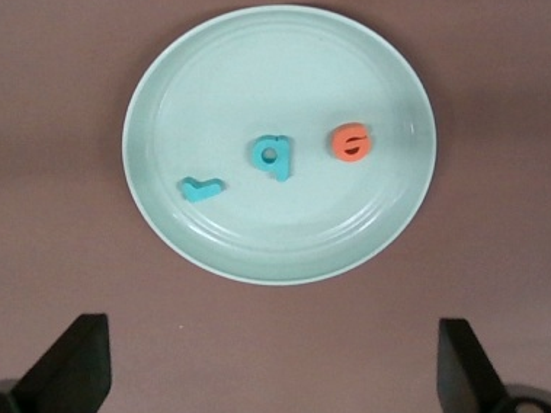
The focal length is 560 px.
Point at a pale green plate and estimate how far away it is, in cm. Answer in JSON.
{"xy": [291, 71], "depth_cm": 35.9}
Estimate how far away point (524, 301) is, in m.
0.45
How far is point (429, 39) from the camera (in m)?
0.36
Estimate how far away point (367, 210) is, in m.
0.40
